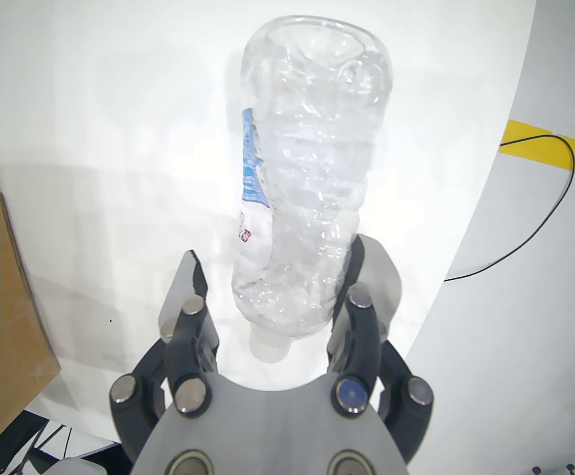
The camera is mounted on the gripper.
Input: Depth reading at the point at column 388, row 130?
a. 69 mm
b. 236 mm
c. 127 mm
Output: c.
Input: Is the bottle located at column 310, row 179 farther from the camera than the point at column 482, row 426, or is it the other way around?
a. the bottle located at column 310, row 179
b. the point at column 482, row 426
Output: b.
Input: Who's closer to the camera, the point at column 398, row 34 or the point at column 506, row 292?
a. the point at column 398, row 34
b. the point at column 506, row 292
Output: a.
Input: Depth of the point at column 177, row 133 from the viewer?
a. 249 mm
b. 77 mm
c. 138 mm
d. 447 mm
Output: c.
